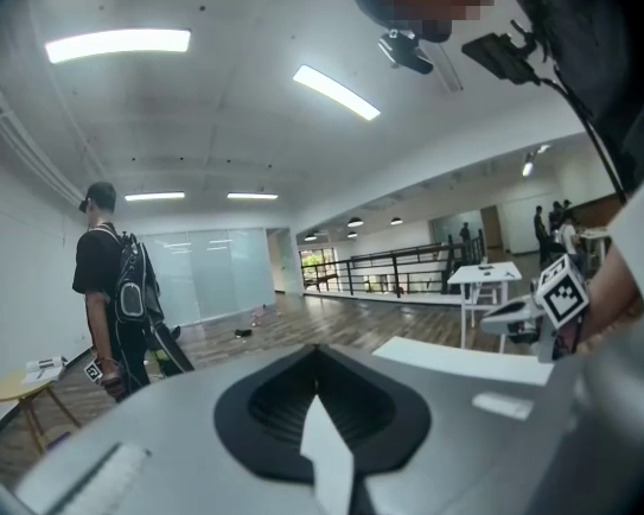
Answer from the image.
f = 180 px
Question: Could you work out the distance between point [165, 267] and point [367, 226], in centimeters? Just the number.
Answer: 523

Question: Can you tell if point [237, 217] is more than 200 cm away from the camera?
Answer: yep

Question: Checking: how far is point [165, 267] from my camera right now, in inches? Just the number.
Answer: 120

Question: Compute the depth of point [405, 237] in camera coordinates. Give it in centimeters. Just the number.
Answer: 460

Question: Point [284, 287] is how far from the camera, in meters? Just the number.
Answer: 5.41

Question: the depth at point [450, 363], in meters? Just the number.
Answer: 0.40

